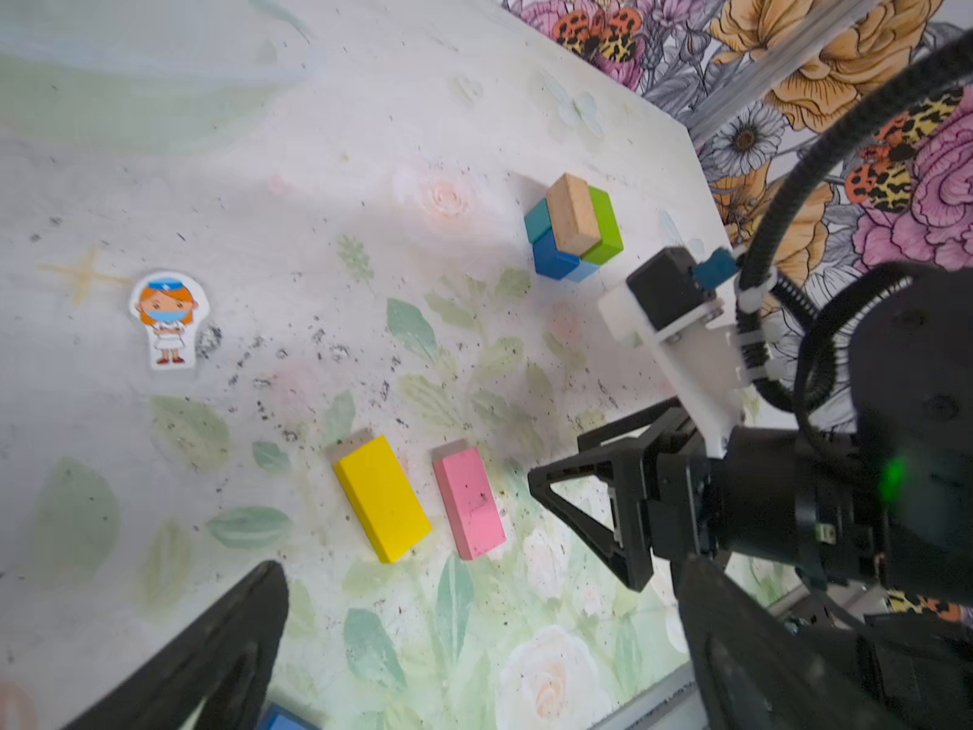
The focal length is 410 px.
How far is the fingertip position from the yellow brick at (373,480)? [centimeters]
15.3
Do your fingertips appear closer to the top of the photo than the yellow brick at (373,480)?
no
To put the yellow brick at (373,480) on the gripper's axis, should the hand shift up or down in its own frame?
down
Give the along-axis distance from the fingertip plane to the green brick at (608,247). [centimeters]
31.2
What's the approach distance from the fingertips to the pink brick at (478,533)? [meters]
0.120
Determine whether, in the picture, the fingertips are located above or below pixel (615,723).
above
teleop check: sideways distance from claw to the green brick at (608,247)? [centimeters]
right: 11.6
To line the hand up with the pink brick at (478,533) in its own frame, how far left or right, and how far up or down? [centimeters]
left: 0.3 and down: 12.3
